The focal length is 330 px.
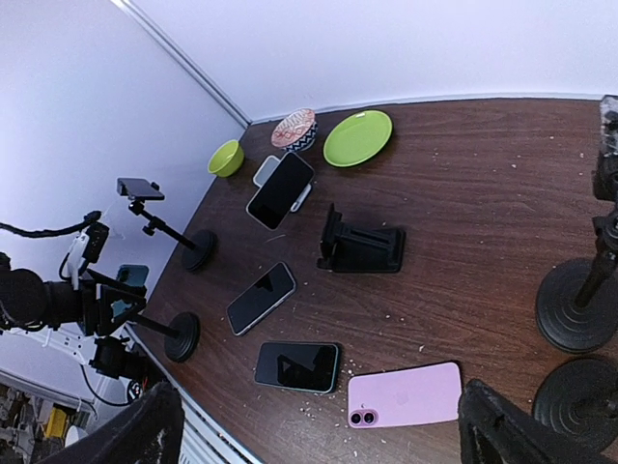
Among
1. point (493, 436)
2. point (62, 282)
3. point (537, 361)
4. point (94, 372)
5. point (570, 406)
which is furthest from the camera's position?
point (94, 372)

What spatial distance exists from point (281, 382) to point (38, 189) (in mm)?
716

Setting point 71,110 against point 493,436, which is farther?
point 71,110

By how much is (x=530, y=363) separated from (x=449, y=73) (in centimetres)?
51.4

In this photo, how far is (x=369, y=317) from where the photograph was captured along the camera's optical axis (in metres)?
0.44

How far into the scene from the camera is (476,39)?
1.469ft

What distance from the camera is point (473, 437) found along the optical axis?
0.257 feet

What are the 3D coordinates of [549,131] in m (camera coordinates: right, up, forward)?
(0.372, 0.154, 0.409)

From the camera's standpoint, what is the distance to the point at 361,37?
0.56 metres

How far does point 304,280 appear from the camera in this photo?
21.29 inches

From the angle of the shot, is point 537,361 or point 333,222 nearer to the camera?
point 537,361

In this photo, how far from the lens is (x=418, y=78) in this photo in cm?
59.2

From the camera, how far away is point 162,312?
0.73 meters

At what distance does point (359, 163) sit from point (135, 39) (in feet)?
2.37

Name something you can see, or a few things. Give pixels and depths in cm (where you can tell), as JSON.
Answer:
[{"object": "green plate", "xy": [357, 136], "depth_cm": 64.8}, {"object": "white stand", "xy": [261, 172], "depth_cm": 60.8}, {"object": "dark phone", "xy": [282, 188], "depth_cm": 61.7}, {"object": "teal phone", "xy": [130, 279]}]

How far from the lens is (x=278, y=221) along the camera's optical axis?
619 millimetres

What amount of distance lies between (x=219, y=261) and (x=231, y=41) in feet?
1.78

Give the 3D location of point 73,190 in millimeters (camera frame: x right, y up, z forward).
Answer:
(-606, 98, 670)
